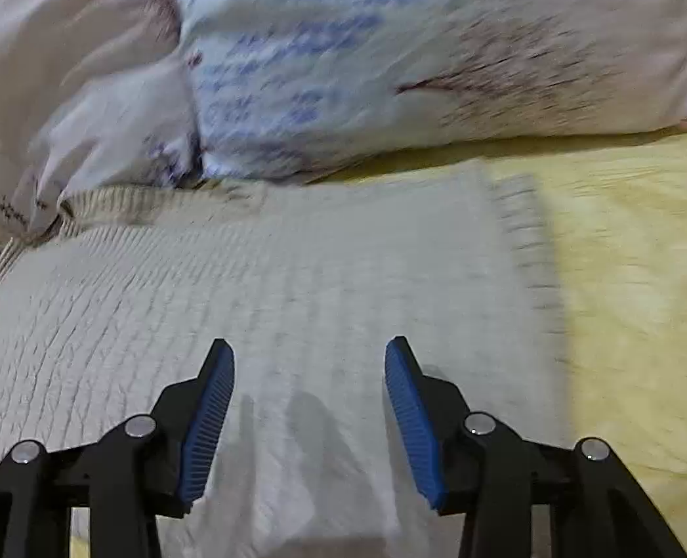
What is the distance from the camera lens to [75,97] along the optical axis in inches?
9.79

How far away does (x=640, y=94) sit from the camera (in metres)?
0.190

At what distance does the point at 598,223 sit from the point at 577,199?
21 millimetres

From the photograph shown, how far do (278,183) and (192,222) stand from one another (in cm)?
7.1

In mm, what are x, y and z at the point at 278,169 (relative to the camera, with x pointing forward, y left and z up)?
(267, 44, 76)

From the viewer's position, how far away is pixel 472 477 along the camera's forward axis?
2.87 inches

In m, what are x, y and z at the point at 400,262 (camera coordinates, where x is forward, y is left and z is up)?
(0.193, -0.028, 0.008)

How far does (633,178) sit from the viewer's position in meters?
0.202

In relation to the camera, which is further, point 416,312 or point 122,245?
point 122,245

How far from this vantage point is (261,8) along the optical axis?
0.192 meters

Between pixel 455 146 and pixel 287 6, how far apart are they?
144 mm

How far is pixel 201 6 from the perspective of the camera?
0.657 ft

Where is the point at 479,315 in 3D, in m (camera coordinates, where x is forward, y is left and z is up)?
(0.162, -0.057, -0.016)

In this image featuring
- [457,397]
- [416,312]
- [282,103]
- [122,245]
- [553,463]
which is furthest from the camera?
[122,245]

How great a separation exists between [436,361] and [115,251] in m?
0.244

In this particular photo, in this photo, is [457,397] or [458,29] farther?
[458,29]

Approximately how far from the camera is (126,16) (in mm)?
222

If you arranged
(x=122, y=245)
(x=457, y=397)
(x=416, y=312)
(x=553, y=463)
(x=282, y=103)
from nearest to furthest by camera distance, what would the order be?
(x=553, y=463)
(x=457, y=397)
(x=416, y=312)
(x=282, y=103)
(x=122, y=245)

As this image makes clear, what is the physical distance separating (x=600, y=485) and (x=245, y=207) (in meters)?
0.252

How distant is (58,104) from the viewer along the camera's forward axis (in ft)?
0.818

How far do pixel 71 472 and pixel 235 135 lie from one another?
0.230 meters

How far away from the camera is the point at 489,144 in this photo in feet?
0.830

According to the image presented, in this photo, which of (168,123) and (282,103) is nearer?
(282,103)
